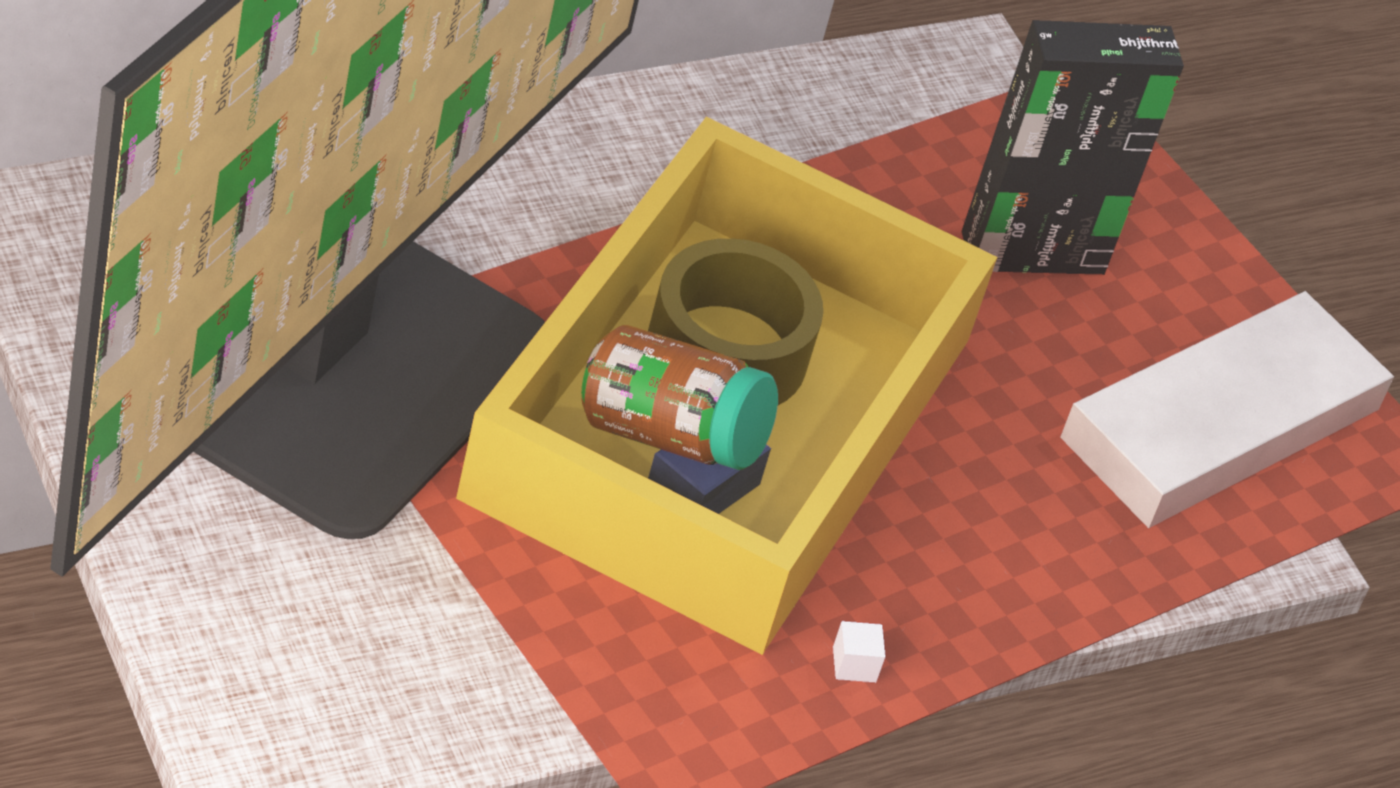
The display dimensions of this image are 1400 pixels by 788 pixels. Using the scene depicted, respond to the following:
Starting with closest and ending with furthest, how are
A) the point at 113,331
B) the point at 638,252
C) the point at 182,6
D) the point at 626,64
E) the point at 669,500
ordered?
1. the point at 113,331
2. the point at 669,500
3. the point at 638,252
4. the point at 182,6
5. the point at 626,64

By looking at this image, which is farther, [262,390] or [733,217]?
[733,217]

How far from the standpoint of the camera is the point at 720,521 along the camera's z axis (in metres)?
2.201

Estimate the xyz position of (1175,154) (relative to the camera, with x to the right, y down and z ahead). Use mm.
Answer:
(431, -217, 3570)

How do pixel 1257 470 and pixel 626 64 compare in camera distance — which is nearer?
pixel 1257 470

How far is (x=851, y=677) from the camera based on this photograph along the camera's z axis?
2.238 metres

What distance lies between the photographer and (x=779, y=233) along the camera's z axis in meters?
2.436

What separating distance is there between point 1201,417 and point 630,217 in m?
0.367

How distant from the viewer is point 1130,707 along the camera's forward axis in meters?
3.119

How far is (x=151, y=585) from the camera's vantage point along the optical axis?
7.194ft

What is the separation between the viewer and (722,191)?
243.5 cm

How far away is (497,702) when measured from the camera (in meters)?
2.183

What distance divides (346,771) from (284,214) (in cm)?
30.4

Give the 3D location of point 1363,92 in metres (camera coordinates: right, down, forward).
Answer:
(0.619, -0.281, 3.678)

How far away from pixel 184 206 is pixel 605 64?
932mm

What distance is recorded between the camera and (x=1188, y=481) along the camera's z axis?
2.350 metres

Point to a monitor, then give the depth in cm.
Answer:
[302,250], 214.0 cm

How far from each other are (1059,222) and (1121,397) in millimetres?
135
